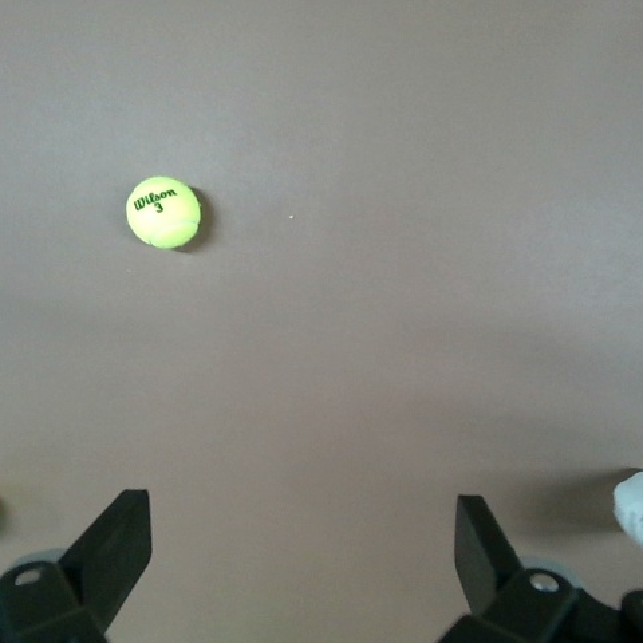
### is the ball near (164, 210) left of the jaws
(yes/no)
yes

### Does the robot need to move its hand up or down, as its camera sees things, to point at the ball near (164, 210)?
up

### If the end effector travels 7 inches straight along where it's pointed, does it stop short of the ball near (164, 210)? (yes/no)
yes

